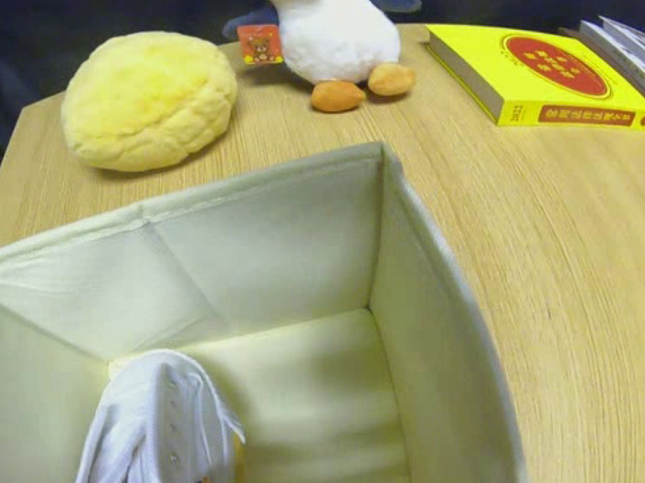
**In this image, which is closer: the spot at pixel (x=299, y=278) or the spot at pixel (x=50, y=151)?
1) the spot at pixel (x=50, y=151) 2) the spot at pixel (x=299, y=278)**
2) the spot at pixel (x=299, y=278)

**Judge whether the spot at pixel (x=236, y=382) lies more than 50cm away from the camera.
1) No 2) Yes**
1) No

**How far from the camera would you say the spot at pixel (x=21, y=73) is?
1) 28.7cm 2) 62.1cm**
2) 62.1cm

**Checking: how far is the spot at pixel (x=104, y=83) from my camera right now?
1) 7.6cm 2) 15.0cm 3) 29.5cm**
3) 29.5cm

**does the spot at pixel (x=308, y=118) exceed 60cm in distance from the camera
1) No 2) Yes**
1) No

